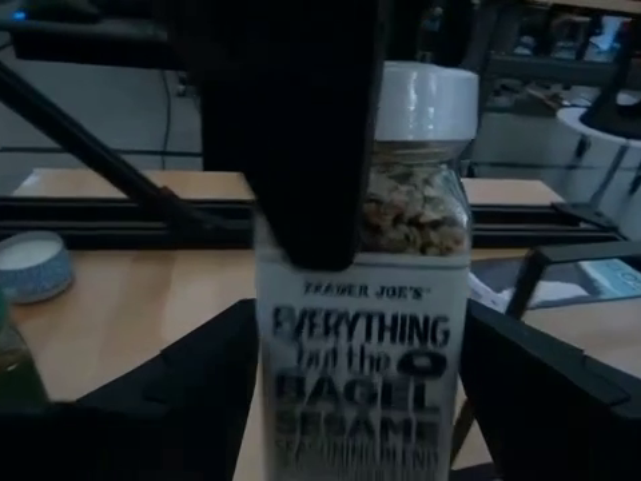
Splitting the image down the middle, would the right piece hold less or more of the flat white tin located at (28, 262) than the left piece?
less
If arms enter from the left and right edges of the photo and the nearer arm always does the grasp, should the left arm take the flat white tin located at (28, 262)?
yes
